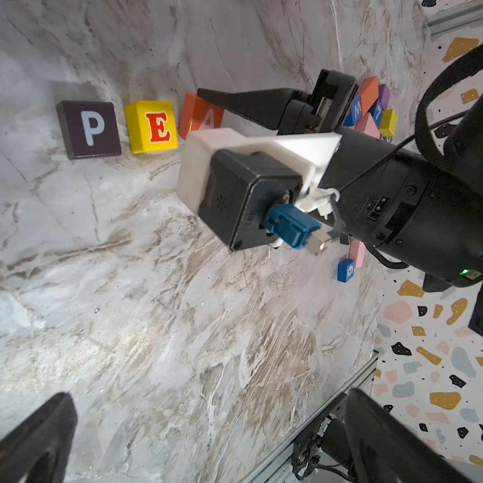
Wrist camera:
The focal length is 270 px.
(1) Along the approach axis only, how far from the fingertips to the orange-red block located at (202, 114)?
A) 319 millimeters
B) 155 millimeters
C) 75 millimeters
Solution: B)
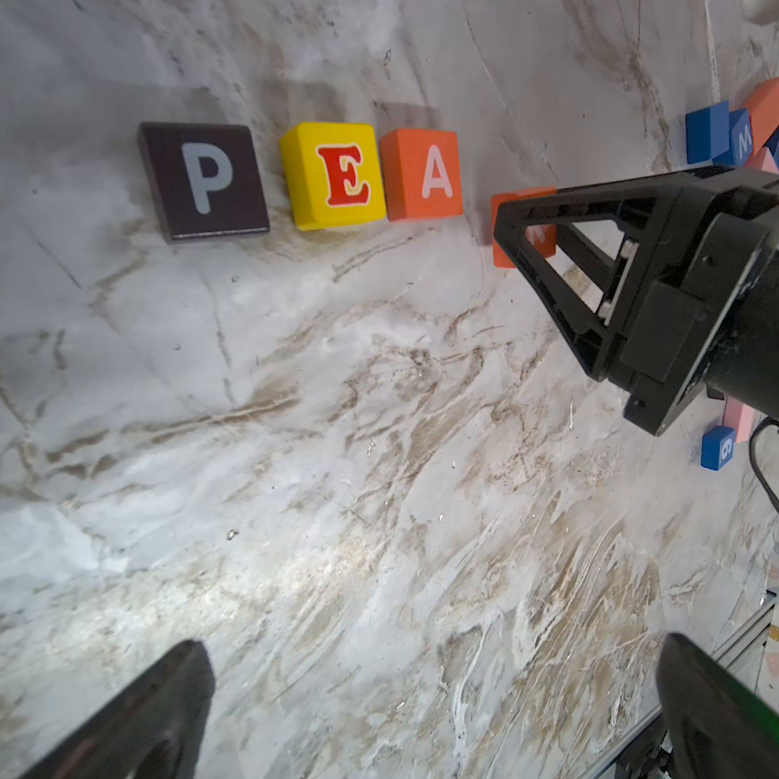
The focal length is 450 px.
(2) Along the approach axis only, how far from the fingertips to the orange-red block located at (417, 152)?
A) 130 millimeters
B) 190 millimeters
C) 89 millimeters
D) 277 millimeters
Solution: A)
